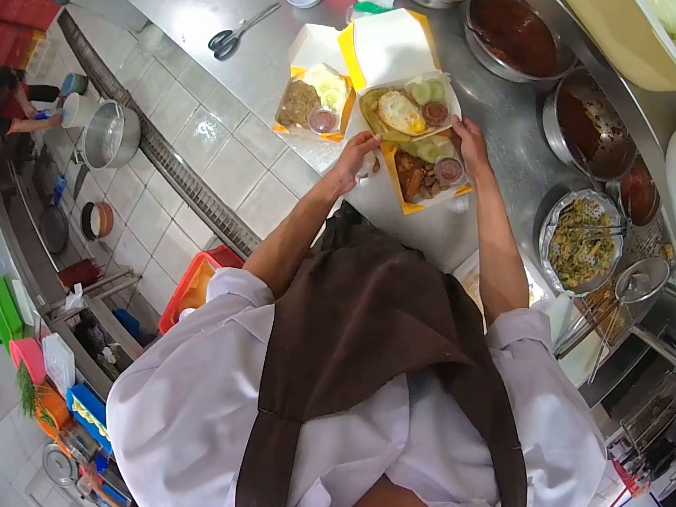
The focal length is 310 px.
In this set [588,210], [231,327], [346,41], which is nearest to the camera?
[231,327]

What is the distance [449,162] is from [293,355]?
0.527 meters

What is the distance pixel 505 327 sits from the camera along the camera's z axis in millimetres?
359

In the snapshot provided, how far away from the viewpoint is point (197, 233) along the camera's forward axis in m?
1.654

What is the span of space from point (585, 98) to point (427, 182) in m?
0.498

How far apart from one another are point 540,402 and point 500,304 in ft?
0.823

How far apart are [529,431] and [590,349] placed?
0.778m

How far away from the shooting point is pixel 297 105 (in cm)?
60.8

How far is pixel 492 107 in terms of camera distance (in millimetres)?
575

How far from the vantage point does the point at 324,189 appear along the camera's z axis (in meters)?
0.526

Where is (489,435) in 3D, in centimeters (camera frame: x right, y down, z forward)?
(10.6, 13.5, 17.3)

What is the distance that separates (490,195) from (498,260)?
0.118 m

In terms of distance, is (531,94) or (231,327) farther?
(531,94)

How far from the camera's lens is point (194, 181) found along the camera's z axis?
1.631m

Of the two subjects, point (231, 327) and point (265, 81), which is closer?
point (231, 327)

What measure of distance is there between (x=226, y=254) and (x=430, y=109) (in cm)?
138.3

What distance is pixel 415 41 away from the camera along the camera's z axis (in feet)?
1.516

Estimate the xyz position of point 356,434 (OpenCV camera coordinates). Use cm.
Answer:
(0.8, 11.4, 17.0)

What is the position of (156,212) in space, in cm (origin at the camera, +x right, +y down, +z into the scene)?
(-113.6, -25.0, 163.7)

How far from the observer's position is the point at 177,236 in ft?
5.442

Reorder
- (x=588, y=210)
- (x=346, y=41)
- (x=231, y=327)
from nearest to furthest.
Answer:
(x=231, y=327), (x=346, y=41), (x=588, y=210)

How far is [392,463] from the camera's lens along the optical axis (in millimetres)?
151
